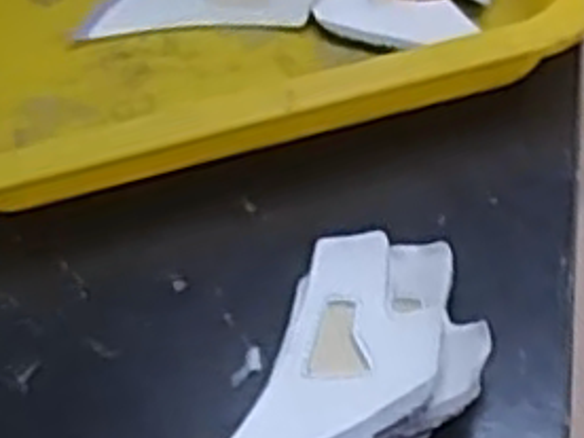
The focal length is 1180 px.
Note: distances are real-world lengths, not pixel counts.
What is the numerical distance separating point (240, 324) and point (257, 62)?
4.03 inches

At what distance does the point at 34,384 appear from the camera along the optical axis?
379 millimetres

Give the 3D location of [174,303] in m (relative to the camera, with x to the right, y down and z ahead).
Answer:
(-0.038, 0.027, 0.389)

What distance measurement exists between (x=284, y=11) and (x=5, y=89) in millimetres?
104

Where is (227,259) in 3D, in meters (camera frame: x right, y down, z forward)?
(-0.021, 0.013, 0.395)

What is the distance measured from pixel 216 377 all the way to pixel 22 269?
0.078 metres

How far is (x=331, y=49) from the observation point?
16.94 inches

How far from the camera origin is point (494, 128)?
1.338 ft

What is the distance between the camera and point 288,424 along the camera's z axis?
1.124 feet

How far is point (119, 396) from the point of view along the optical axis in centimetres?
37.4

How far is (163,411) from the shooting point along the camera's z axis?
37.0 cm

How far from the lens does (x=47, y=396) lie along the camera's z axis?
14.81 inches

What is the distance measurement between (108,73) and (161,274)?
3.33 inches

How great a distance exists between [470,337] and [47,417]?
13.3 centimetres

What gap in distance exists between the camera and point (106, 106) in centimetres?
42.4

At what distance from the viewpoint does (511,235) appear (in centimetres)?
38.8

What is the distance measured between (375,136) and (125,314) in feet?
0.339

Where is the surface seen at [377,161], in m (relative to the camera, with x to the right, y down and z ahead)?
(0.029, -0.020, 0.405)
